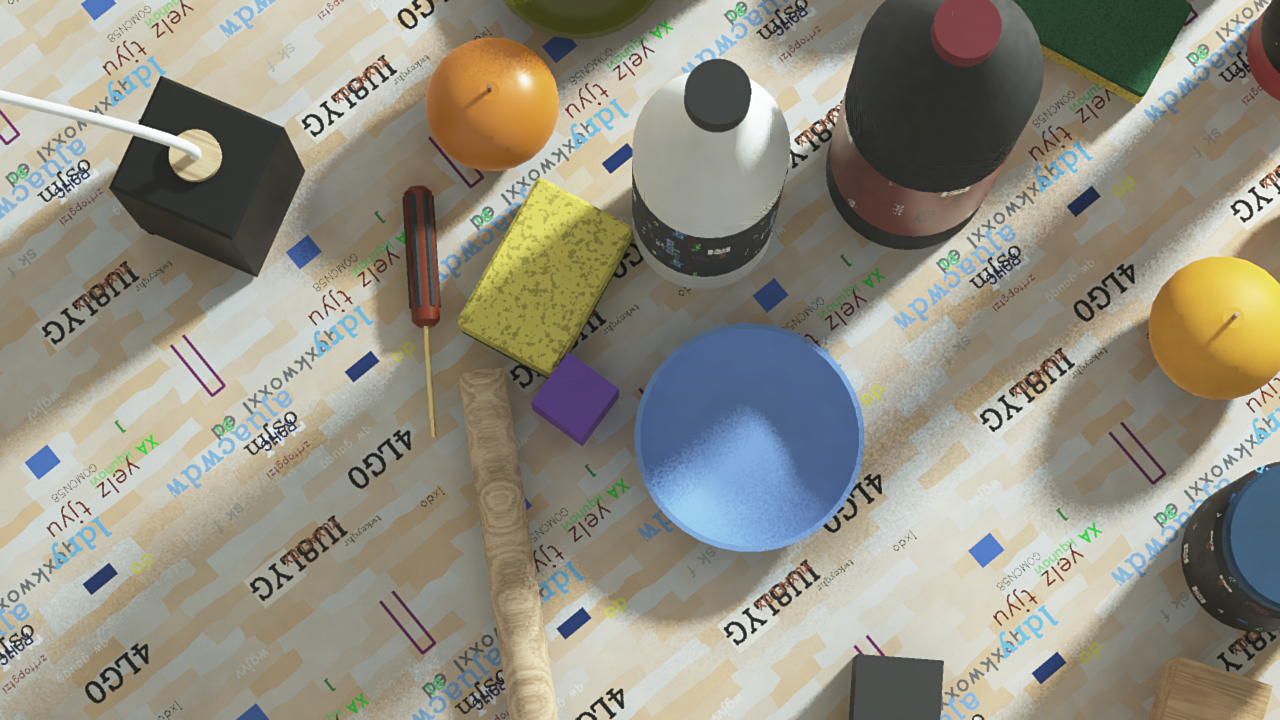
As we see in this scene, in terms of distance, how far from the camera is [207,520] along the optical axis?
1690 millimetres

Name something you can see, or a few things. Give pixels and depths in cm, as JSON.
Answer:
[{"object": "sponge", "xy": [1109, 38], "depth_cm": 170.6}]

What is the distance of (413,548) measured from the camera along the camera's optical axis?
168.9 centimetres

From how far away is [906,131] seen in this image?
1.476m

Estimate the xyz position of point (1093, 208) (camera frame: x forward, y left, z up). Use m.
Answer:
(1.717, -0.244, 0.082)

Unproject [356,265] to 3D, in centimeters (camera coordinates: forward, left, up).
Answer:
(171.1, 15.2, 5.1)

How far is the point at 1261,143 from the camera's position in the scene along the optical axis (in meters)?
1.723

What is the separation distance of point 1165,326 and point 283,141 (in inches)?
18.30

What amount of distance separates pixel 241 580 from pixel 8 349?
177 millimetres

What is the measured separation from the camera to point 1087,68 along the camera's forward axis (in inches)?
67.23

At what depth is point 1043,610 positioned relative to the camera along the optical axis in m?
1.685

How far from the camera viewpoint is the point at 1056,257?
1.713 metres

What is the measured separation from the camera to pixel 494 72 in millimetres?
1661

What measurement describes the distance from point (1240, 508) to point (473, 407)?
400mm

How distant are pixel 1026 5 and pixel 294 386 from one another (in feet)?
1.449
